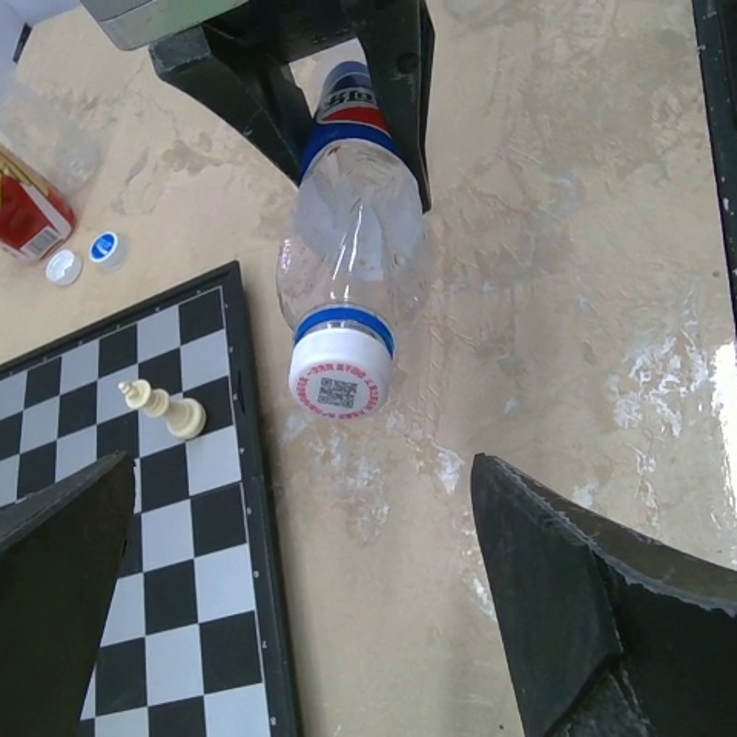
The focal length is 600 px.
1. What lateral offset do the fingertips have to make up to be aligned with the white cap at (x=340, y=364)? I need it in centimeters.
1.0 cm to the right.
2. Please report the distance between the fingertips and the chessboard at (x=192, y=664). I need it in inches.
8.8 in.
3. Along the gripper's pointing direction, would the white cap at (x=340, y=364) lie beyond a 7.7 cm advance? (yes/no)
No.
